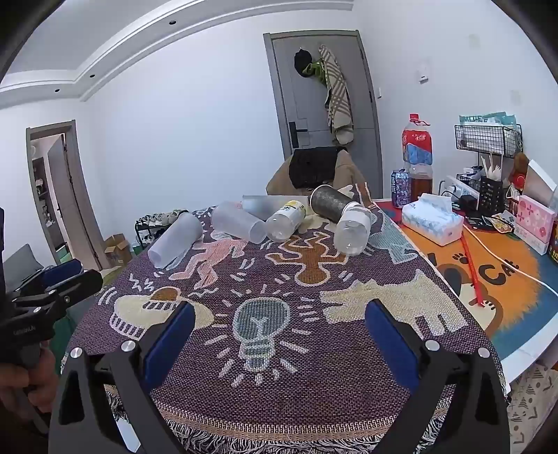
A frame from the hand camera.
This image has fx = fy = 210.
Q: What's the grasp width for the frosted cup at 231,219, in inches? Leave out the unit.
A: 3
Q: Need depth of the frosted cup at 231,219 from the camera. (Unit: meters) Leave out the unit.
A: 0.52
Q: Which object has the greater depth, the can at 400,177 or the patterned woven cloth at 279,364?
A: can
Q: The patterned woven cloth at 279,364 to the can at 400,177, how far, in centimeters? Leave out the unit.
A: 57
